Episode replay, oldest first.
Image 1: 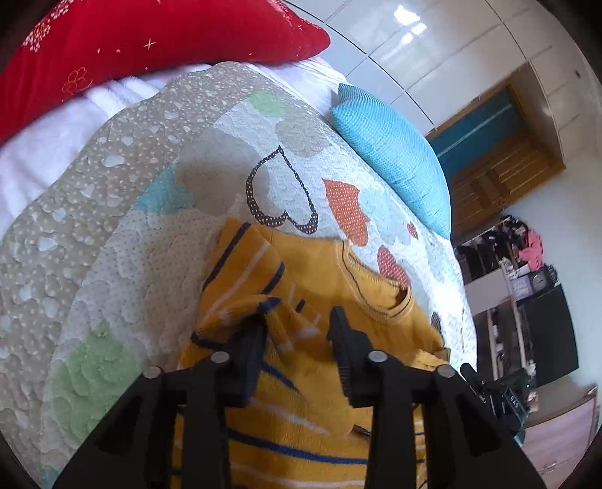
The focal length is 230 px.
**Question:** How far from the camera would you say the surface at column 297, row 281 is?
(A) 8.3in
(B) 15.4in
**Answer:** A

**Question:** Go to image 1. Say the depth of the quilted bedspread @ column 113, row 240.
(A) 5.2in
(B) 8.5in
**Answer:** A

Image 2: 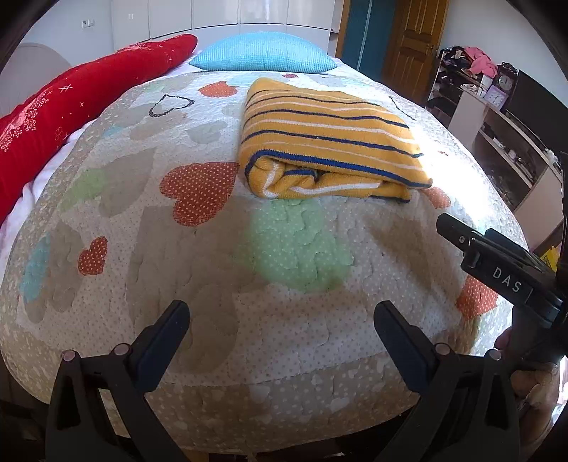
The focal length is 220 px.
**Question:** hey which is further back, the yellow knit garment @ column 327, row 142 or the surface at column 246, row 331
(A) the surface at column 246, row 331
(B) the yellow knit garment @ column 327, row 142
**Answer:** B

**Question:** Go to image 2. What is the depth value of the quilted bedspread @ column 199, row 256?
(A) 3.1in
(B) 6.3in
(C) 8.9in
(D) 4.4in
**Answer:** B

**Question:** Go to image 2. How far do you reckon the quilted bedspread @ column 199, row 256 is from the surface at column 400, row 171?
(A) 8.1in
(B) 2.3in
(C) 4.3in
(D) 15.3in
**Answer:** A

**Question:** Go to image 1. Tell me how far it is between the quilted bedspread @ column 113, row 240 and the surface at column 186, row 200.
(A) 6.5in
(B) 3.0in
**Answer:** B

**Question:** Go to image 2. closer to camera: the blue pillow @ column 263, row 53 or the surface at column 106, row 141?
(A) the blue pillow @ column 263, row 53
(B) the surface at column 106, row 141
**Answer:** B

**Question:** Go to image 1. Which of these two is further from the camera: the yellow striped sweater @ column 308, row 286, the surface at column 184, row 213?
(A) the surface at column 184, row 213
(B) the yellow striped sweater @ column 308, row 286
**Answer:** B

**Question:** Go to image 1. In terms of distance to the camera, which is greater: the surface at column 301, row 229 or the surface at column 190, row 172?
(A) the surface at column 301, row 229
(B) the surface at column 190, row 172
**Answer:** A

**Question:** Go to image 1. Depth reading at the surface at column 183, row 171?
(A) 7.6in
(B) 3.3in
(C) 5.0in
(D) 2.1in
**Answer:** A

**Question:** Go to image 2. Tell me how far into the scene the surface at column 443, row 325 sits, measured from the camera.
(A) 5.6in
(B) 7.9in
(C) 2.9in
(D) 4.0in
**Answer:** A

